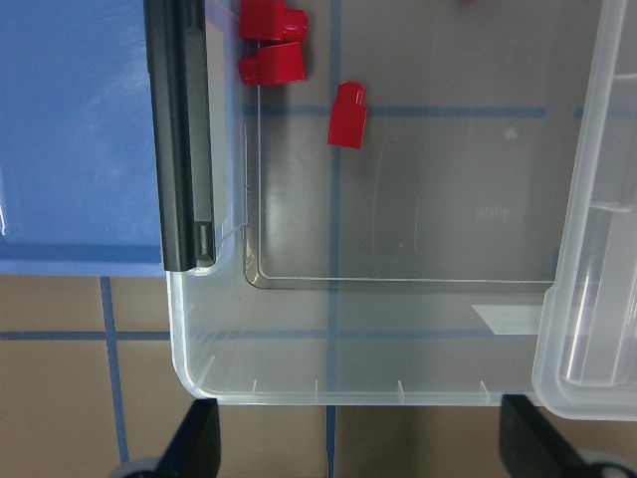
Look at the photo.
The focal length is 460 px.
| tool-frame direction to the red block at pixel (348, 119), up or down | up |
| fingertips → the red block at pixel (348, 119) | 302 mm |
